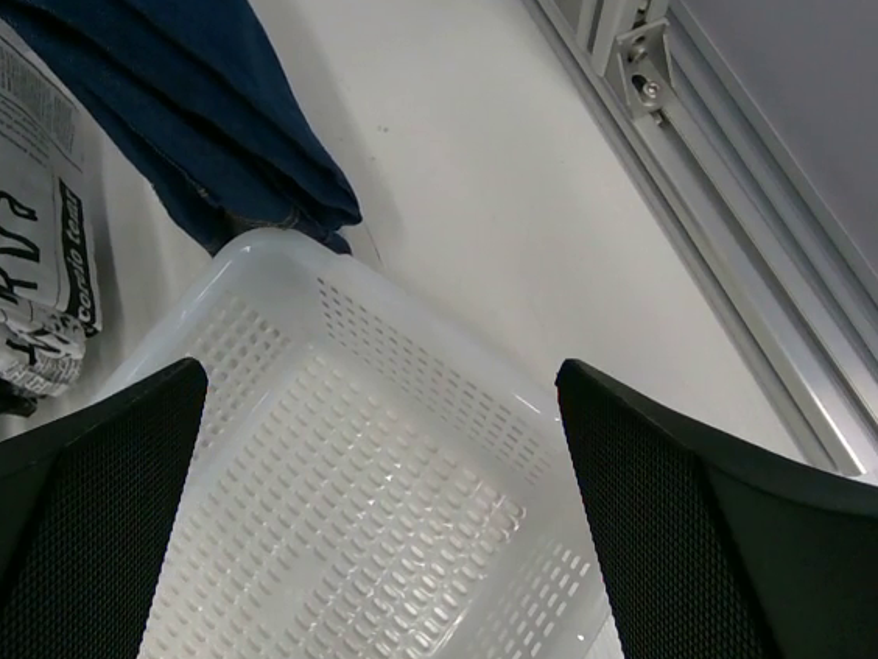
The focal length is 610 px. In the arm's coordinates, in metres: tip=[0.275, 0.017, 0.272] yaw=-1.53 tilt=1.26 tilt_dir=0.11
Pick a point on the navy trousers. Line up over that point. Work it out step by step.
Navy trousers: at (179, 78)
Where the gripper would land: (466, 469)
Offset right in the image ≈ -0.078 m
Offset up in the image ≈ 0.116 m
Image right, in the arm's axes = (cos(yaw), sin(yaw)) = (cos(-1.53), sin(-1.53)) = (0.041, -0.999)
Image up, in the arm's axes = (-sin(yaw), cos(yaw)) = (0.999, 0.041)
Move = offset right · image right + offset up · image up = -0.078 · (0.041, -0.999) + 0.116 · (0.999, 0.041) = (0.113, 0.083) m
Target = tip + move = (0.275, 0.017) + (0.113, 0.083) = (0.388, 0.100) m
Distance to move = √(0.113² + 0.083²) = 0.140 m
Already lined up (within 0.02 m)? 0.140 ≥ 0.02, so no
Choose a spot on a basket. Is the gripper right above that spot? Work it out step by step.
Basket: at (396, 313)
Where the gripper would land: (466, 469)
Offset right in the image ≈ -0.025 m
Offset up in the image ≈ 0.070 m
Image right, in the arm's axes = (cos(yaw), sin(yaw)) = (cos(-1.53), sin(-1.53)) = (0.041, -0.999)
Image up, in the arm's axes = (-sin(yaw), cos(yaw)) = (0.999, 0.041)
Move = offset right · image right + offset up · image up = -0.025 · (0.041, -0.999) + 0.070 · (0.999, 0.041) = (0.069, 0.028) m
Target = tip + move = (0.275, 0.017) + (0.069, 0.028) = (0.344, 0.045) m
Distance to move = √(0.069² + 0.028²) = 0.074 m
Lined up (within 0.02 m)? 0.074 ≥ 0.02, so no
